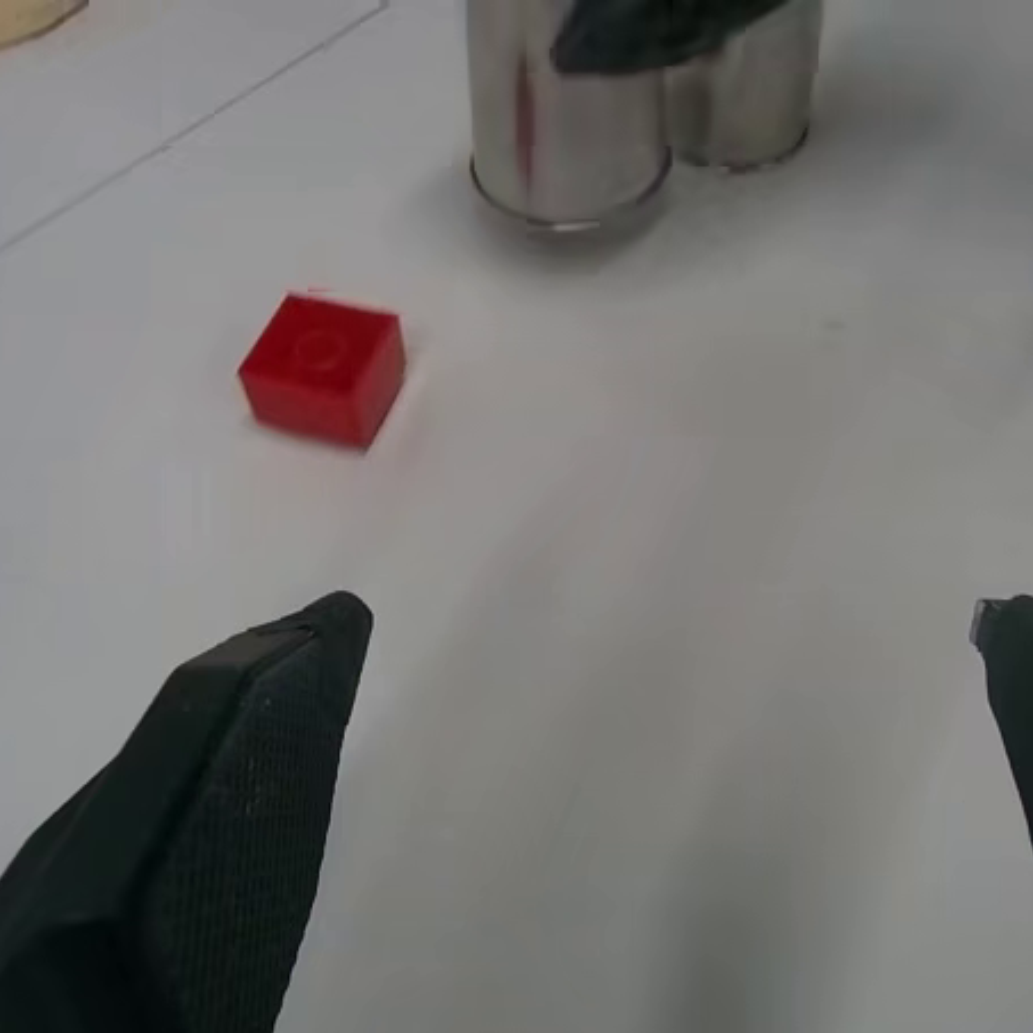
Input: How wide is the block, so I know how far to open the claw?
A. 0.009 meters
B. 0.039 meters
C. 0.018 meters
Output: B. 0.039 meters
